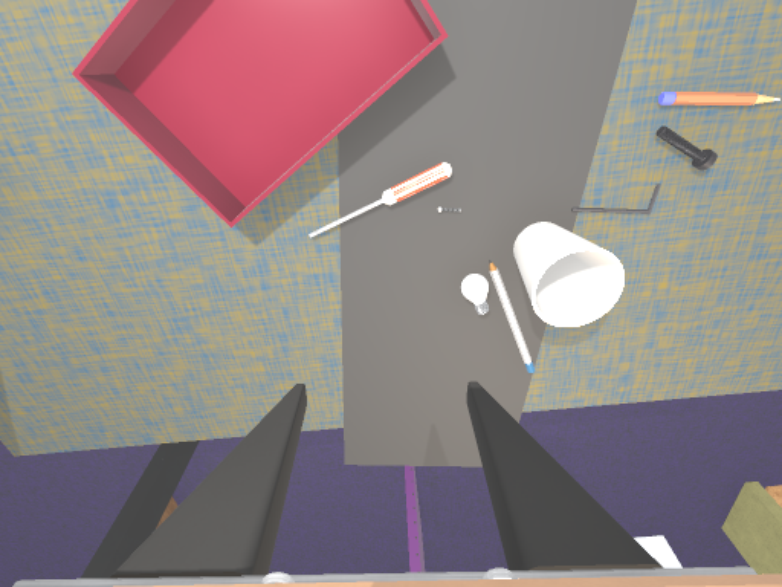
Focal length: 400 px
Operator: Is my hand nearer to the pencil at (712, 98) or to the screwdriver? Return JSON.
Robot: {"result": "screwdriver"}
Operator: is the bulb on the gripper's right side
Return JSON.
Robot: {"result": true}
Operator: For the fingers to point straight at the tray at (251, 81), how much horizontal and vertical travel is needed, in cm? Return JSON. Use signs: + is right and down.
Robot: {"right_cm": -9, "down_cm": -8}
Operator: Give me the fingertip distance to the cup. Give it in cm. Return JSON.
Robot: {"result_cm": 26}
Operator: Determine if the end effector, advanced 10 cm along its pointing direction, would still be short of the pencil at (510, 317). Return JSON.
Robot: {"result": true}
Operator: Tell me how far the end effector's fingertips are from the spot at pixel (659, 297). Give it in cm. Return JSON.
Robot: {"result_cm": 37}
